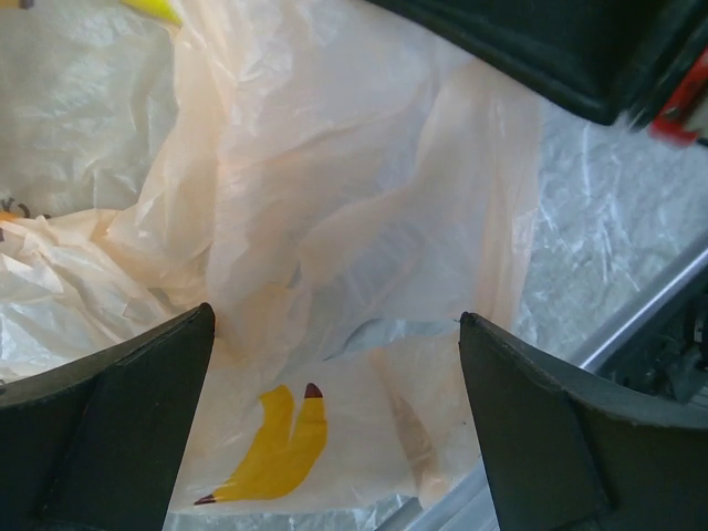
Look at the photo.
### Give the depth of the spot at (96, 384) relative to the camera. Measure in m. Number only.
0.083

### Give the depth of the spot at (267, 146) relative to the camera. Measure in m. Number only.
0.184

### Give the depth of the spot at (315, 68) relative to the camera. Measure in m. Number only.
0.192

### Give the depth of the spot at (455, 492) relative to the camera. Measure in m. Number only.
0.252

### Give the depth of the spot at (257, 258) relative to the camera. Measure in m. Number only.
0.176

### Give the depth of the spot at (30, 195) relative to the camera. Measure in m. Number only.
0.173

